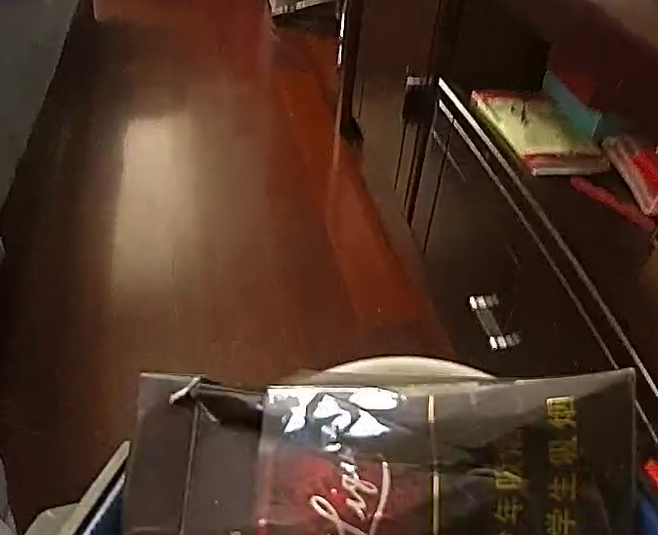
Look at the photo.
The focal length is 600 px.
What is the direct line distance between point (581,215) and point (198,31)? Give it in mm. ~1541 millimetres
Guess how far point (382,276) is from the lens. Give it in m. ~1.05 metres
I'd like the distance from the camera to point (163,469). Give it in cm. ~10 centimetres
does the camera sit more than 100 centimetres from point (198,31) yes
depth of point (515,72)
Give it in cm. ~79 centimetres
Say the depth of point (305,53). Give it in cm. ~170 centimetres
